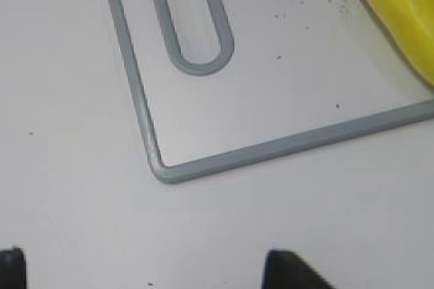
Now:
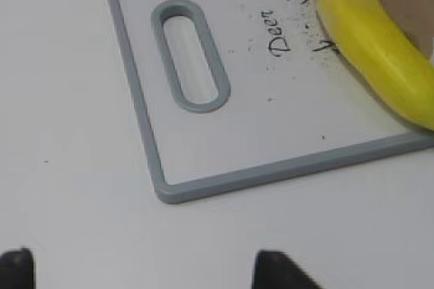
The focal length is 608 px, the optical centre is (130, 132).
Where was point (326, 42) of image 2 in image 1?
out of view
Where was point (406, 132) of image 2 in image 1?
[432, 98]
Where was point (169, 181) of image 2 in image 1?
[166, 162]
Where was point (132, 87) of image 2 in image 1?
[121, 40]
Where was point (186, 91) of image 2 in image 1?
[183, 45]
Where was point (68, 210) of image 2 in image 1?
[60, 194]
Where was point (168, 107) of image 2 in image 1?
[163, 67]
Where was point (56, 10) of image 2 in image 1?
out of view
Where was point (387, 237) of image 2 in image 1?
[399, 224]
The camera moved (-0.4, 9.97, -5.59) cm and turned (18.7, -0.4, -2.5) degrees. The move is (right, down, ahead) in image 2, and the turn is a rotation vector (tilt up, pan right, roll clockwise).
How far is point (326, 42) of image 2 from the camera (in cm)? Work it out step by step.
Same point in image 1: out of view, so can't triangulate
Depth ~ 43.7 cm
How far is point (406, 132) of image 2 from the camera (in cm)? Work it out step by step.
Same point in image 1: (432, 98)
Lens distortion: small
Without the rotation = (432, 98) rotated by (-18.7, 0.4, 2.5) degrees = (446, 315)
Disparity in y = 315 - 132 = 183 px
Pixels from centre = 315 - 132 = 183 px
Depth = (focal length * move down - pixels from centre * move ahead) / disparity = (608 * 9.97 - 183 * (-5.59)) / 183 = (6061.76 - (-1022.97)) / 183 = 7084.73 / 183 = 38.7 cm
